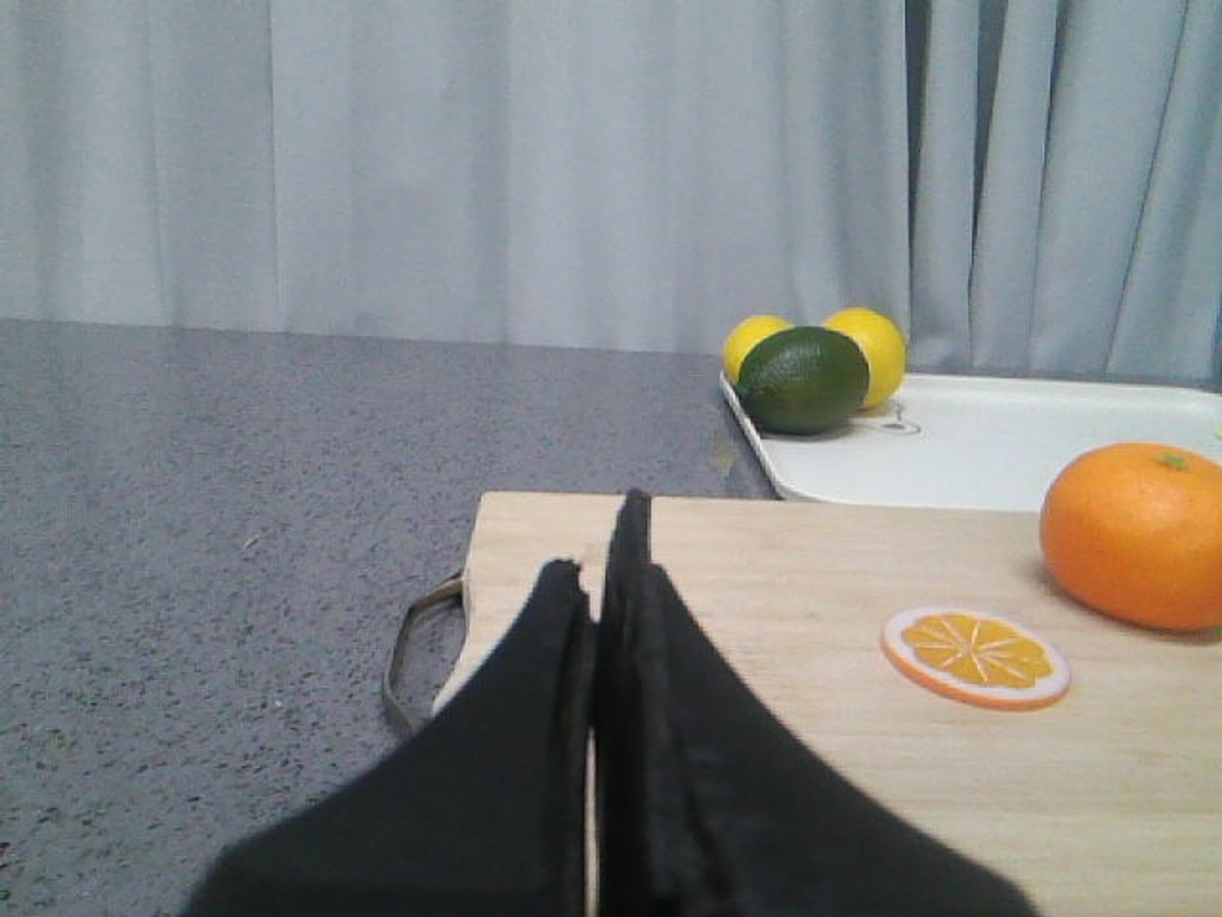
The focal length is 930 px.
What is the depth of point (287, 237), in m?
0.74
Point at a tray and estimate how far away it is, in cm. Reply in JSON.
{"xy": [957, 440], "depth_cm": 58.5}
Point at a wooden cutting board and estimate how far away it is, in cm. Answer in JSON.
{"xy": [1089, 797], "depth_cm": 24.8}
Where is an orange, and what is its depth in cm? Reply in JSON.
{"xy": [1131, 516], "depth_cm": 33.1}
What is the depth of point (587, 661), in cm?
11.0
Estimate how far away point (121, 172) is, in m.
0.72
